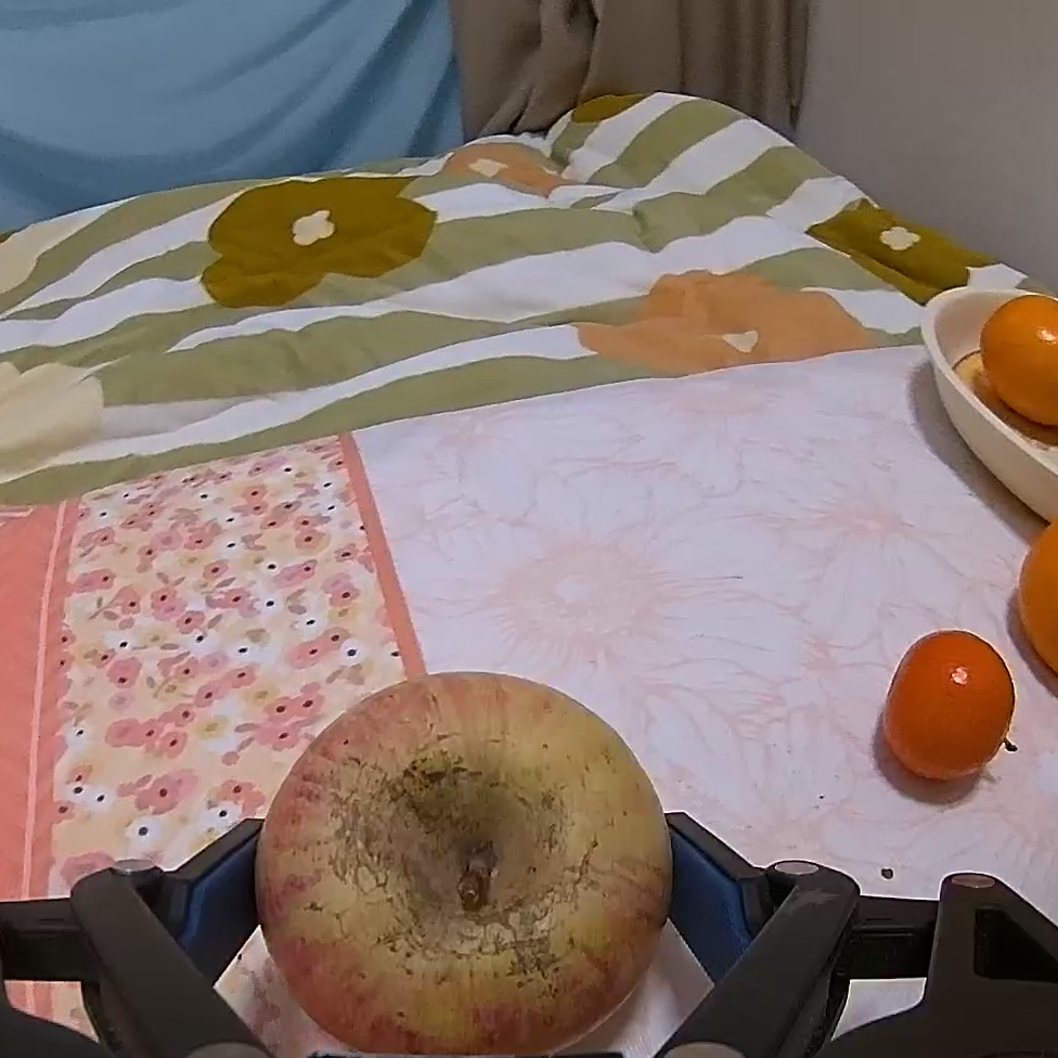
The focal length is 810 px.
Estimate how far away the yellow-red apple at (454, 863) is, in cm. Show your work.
Physical size: about 6.5 cm
Edges: (257, 863), (670, 863)
Size in the image = 670 - 257 = 413 px
Depth = focal length * physical size / size in the image = 810 * 6.5 / 413 = 12.7 cm
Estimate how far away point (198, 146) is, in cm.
113.3
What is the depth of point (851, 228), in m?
0.827
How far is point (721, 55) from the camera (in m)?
1.108
